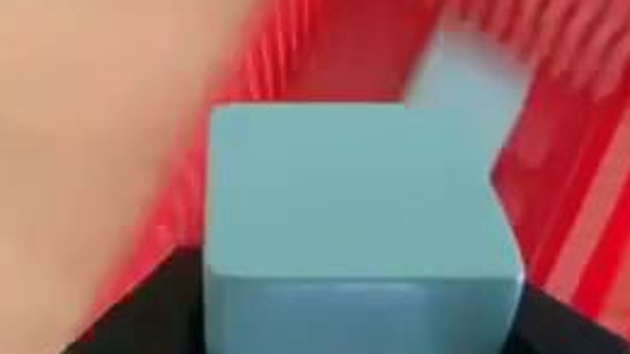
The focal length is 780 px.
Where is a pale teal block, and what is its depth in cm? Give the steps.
Position in the image: (364, 267)
Edge pixels: (207, 349), (500, 349)
Span in the image = 500 − 207 = 293 px
Physical span ≈ 3.0 cm
Depth = focal length × physical span / span in the image = 780 × 3.0 / 293 = 8.0 cm
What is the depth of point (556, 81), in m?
0.21
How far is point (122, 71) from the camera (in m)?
0.22
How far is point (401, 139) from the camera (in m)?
0.09
